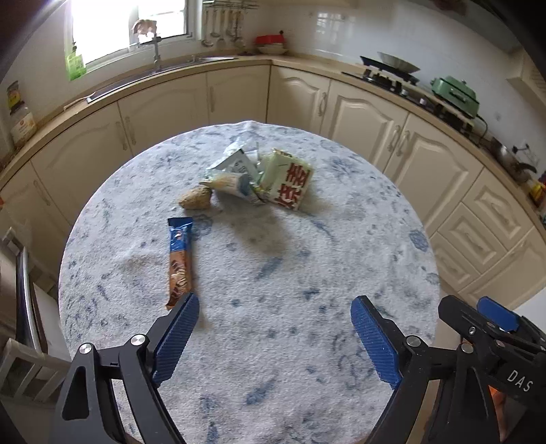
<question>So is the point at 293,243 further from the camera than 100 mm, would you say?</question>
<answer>Yes</answer>
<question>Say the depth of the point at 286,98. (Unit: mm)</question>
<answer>1043</answer>
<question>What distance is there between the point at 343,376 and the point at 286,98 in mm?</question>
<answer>1299</answer>
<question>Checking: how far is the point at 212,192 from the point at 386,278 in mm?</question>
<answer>275</answer>
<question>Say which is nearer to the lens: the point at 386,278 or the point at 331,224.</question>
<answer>point at 386,278</answer>
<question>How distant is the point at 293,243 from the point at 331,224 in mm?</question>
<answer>65</answer>
